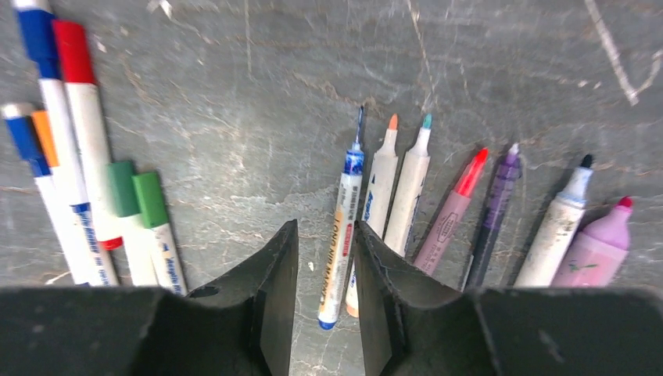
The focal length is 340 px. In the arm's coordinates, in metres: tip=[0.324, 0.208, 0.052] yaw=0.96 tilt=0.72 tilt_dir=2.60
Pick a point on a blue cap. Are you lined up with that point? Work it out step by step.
Blue cap: pixel (35, 19)
Going straight down, the gripper lands at: (331, 207)
Error right in the image ≈ -0.148 m
Error up in the image ≈ 0.096 m
Image right, in the arm's axes = (cos(yaw), sin(yaw)) = (cos(0.96), sin(0.96)) = (0.574, 0.819)
Image up, in the arm's axes = (-sin(yaw), cos(yaw)) = (-0.819, 0.574)
Move = error right × image right + error up × image up = -0.148 × (0.574, 0.819) + 0.096 × (-0.819, 0.574) = (-0.164, -0.066) m
New position = tip + move = (0.324, 0.208) + (-0.164, -0.066) = (0.160, 0.142) m
Distance to move = √((-0.164)² + (-0.066)²) = 0.177 m
Lined up (within 0.02 m)? 0.177 ≥ 0.02, so no
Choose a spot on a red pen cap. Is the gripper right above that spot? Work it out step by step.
Red pen cap: pixel (471, 176)
Going straight down, the gripper lands at: (331, 207)
Error right in the image ≈ 0.071 m
Error up in the image ≈ 0.018 m
Image right, in the arm's axes = (cos(yaw), sin(yaw)) = (cos(0.96), sin(0.96)) = (0.574, 0.819)
Image up, in the arm's axes = (-sin(yaw), cos(yaw)) = (-0.819, 0.574)
Move = error right × image right + error up × image up = 0.071 × (0.574, 0.819) + 0.018 × (-0.819, 0.574) = (0.026, 0.068) m
New position = tip + move = (0.324, 0.208) + (0.026, 0.068) = (0.350, 0.276) m
Distance to move = √(0.026² + 0.068²) = 0.073 m
Lined up (within 0.02 m)? 0.073 ≥ 0.02, so no
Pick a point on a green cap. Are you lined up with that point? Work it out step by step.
Green cap: pixel (145, 180)
Going straight down, the gripper lands at: (331, 207)
Error right in the image ≈ -0.102 m
Error up in the image ≈ 0.014 m
Image right, in the arm's axes = (cos(yaw), sin(yaw)) = (cos(0.96), sin(0.96)) = (0.574, 0.819)
Image up, in the arm's axes = (-sin(yaw), cos(yaw)) = (-0.819, 0.574)
Move = error right × image right + error up × image up = -0.102 × (0.574, 0.819) + 0.014 × (-0.819, 0.574) = (-0.070, -0.076) m
New position = tip + move = (0.324, 0.208) + (-0.070, -0.076) = (0.254, 0.132) m
Distance to move = √((-0.070)² + (-0.076)²) = 0.103 m
Lined up (within 0.02 m)? 0.103 ≥ 0.02, so no
